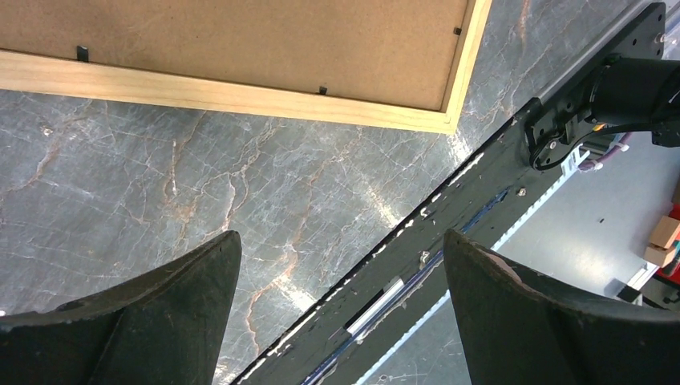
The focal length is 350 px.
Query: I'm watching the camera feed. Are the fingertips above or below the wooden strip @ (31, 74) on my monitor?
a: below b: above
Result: a: below
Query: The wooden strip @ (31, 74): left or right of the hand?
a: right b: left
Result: b: left
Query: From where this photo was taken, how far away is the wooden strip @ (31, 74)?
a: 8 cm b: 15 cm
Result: b: 15 cm
